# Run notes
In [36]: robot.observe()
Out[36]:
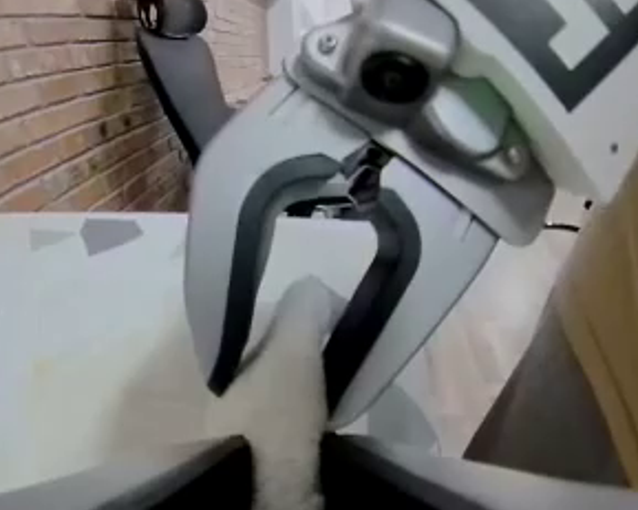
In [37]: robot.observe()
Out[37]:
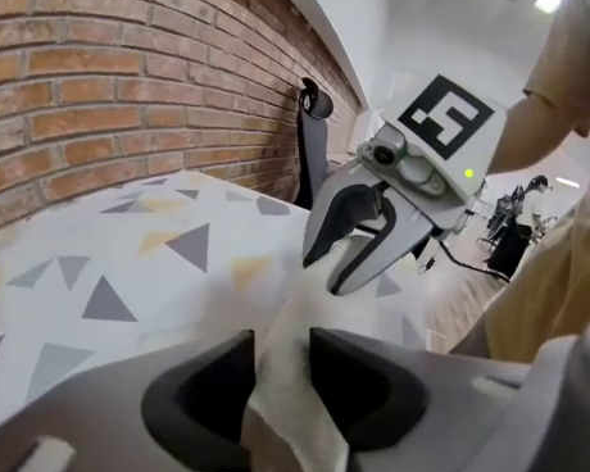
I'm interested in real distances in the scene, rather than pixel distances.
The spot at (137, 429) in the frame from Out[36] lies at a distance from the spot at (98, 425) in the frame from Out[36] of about 23 mm.
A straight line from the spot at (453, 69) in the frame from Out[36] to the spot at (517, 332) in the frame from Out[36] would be 1349 mm long.
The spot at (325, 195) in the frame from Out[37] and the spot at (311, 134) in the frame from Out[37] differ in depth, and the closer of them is the spot at (325, 195) in the frame from Out[37].
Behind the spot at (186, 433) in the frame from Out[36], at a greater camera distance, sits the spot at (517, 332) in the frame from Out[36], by 1050 mm.
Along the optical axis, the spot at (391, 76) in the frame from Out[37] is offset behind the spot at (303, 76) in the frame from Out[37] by 1068 mm.
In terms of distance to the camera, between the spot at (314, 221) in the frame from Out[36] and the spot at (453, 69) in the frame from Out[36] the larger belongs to the spot at (314, 221) in the frame from Out[36].
